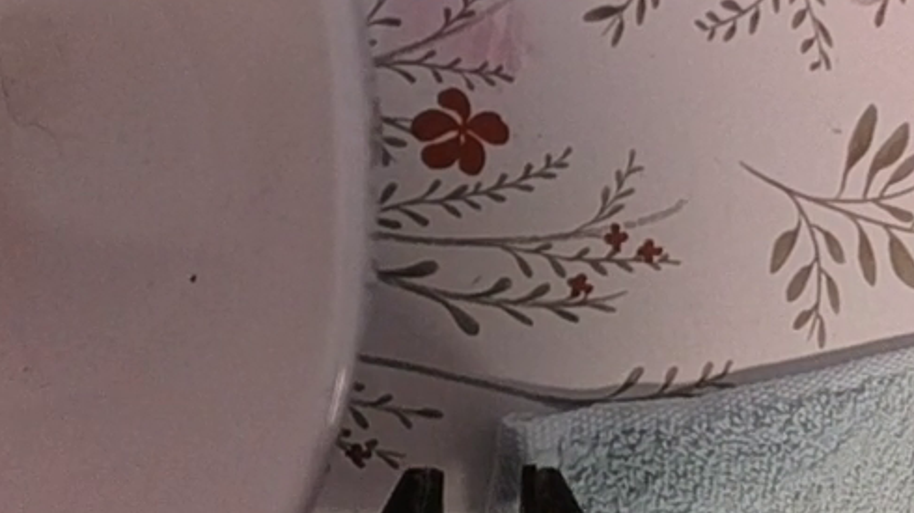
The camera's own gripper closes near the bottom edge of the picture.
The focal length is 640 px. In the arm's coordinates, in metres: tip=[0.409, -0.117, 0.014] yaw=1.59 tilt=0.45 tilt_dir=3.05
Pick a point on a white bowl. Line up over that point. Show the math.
White bowl: pixel (127, 120)
Going straight down, the gripper lands at: (480, 464)
Gap right in the picture ≈ -0.057 m
Gap up in the picture ≈ 0.060 m
Picture right, in the arm's axes = (cos(yaw), sin(yaw)) = (cos(1.59), sin(1.59)) = (-0.019, 1.000)
Picture up, in the arm's axes = (-sin(yaw), cos(yaw)) = (-1.000, -0.019)
Move = gap right * picture right + gap up * picture up = -0.057 * (-0.019, 1.000) + 0.060 * (-1.000, -0.019) = (-0.059, -0.058) m
Goal = tip + move = (0.409, -0.117) + (-0.059, -0.058) = (0.350, -0.175) m
Distance to move = sqrt((-0.059)^2 + (-0.058)^2) = 0.083 m
Lined up to begin with (within 0.02 m)? 0.083 >= 0.02, so no
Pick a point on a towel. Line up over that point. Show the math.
Towel: pixel (886, 489)
Going straight down, the gripper lands at: (480, 464)
Gap right in the picture ≈ 0.091 m
Gap up in the picture ≈ -0.020 m
Picture right, in the arm's axes = (cos(yaw), sin(yaw)) = (cos(1.59), sin(1.59)) = (-0.019, 1.000)
Picture up, in the arm's axes = (-sin(yaw), cos(yaw)) = (-1.000, -0.019)
Move = gap right * picture right + gap up * picture up = 0.091 * (-0.019, 1.000) + (-0.020) * (-1.000, -0.019) = (0.018, 0.091) m
Goal = tip + move = (0.409, -0.117) + (0.018, 0.091) = (0.427, -0.026) m
Distance to move = sqrt(0.018^2 + 0.091^2) = 0.093 m
Lined up to begin with (within 0.02 m)? 0.093 >= 0.02, so no
